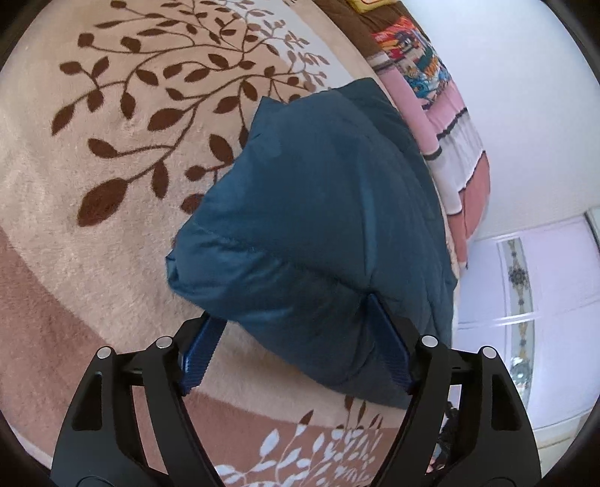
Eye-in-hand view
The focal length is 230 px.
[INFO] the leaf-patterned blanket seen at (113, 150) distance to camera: 9.7 cm.
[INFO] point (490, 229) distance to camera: 151.7 cm.
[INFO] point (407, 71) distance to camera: 60.6 cm.
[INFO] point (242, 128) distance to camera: 17.0 cm.
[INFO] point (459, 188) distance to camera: 93.1 cm.
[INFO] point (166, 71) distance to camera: 12.2 cm.
